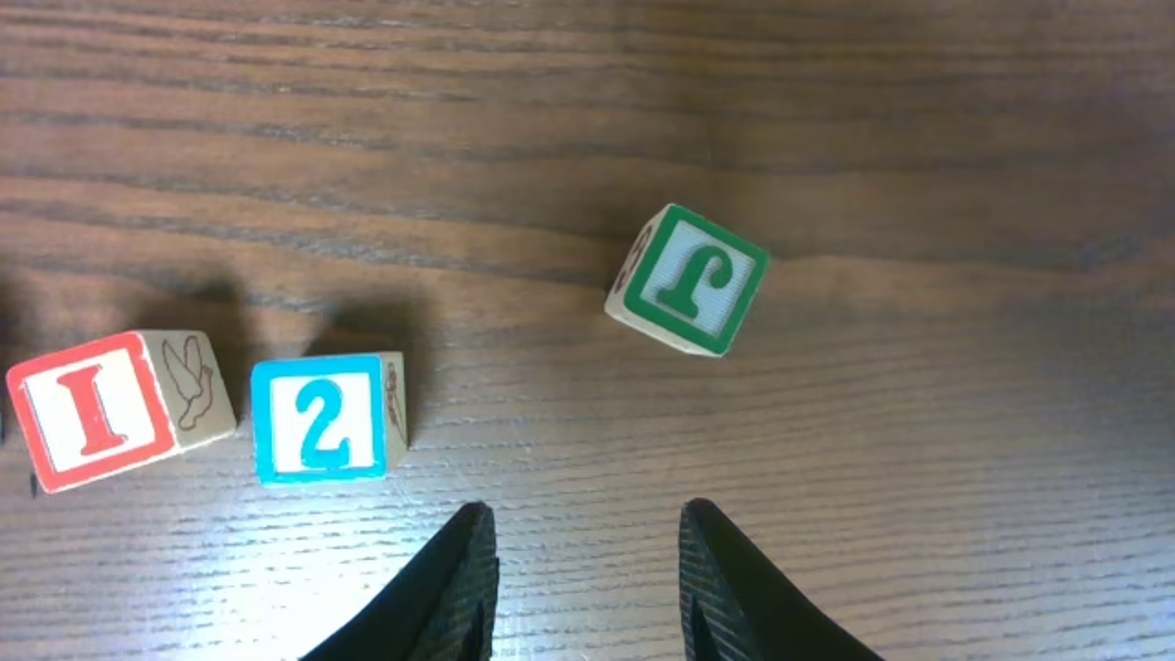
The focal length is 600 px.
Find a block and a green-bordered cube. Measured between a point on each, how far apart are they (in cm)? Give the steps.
Block: at (327, 397), depth ~ 13.9 cm
Green-bordered cube: at (691, 274), depth ~ 14.9 cm
Difference in the image plane ~ 9.1 cm
Depth difference = 14.9 - 13.9 = 1.0 cm
Straight-line distance = sqrt(difference in the image plane**2 + depth difference**2) = sqrt(9.1**2 + 1.0**2) = 9.2 cm
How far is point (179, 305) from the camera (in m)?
0.164
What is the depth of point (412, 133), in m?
0.172
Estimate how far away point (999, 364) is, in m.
0.191
